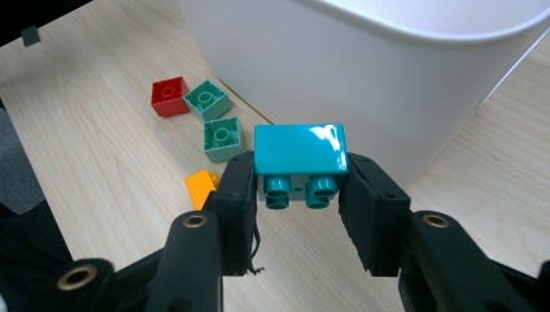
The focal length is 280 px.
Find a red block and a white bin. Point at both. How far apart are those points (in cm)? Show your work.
Red block: pixel (170, 89), depth ≈ 28.1 cm
White bin: pixel (388, 68), depth ≈ 10.9 cm
Difference across the image ≈ 15.2 cm
Depth difference = 28.1 - 10.9 = 17.2 cm
Distance = sqrt(difference across the image^2 + depth difference^2) = sqrt(15.2^2 + 17.2^2) = 23.0 cm
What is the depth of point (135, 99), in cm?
30.8
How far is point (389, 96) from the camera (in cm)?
12.2
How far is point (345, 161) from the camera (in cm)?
9.0
